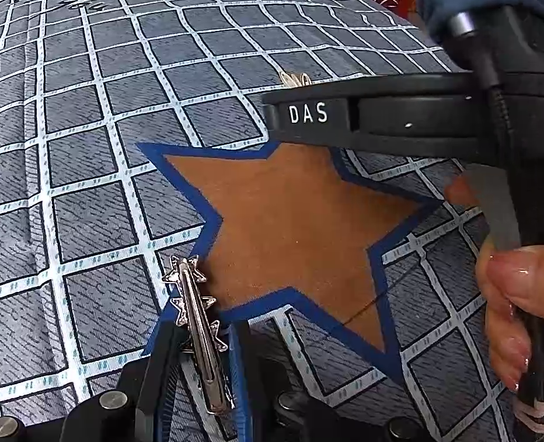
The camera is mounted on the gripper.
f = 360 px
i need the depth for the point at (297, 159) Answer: 7.3in
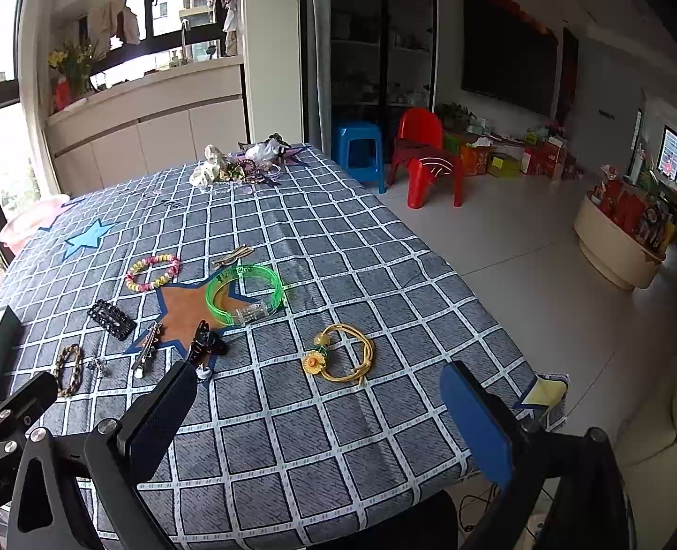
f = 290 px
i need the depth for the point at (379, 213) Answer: 16.4in
